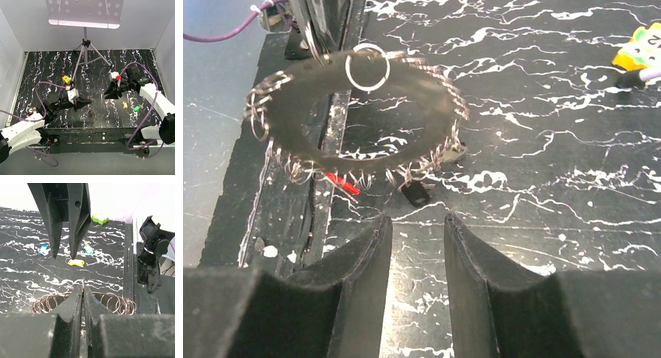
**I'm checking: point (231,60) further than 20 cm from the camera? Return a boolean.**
true

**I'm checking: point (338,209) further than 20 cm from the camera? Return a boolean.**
true

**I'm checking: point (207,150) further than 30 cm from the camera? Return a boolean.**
true

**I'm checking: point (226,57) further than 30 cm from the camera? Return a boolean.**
true

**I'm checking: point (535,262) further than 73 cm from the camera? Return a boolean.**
false

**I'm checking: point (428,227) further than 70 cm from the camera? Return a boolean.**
false

